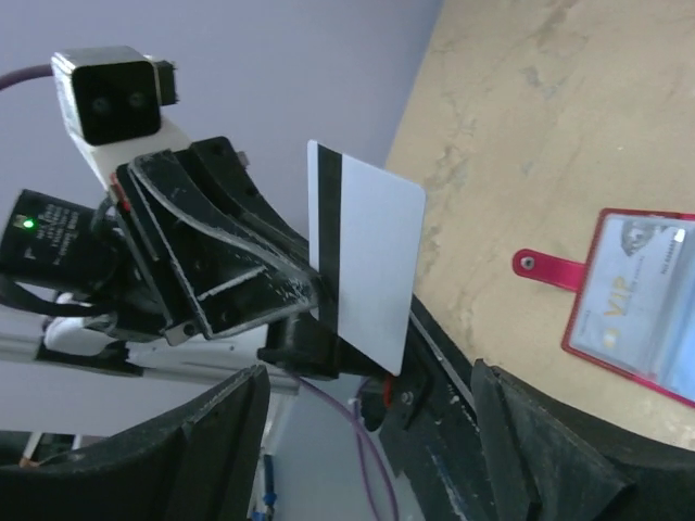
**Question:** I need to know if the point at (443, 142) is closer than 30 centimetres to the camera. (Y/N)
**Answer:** N

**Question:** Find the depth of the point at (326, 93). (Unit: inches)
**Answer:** 28 inches

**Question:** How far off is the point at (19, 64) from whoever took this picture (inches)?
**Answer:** 24 inches

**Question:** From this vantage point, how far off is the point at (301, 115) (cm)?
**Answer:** 71 centimetres

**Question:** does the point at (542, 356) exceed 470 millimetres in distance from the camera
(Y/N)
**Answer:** N

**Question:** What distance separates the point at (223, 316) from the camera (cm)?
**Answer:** 24 centimetres

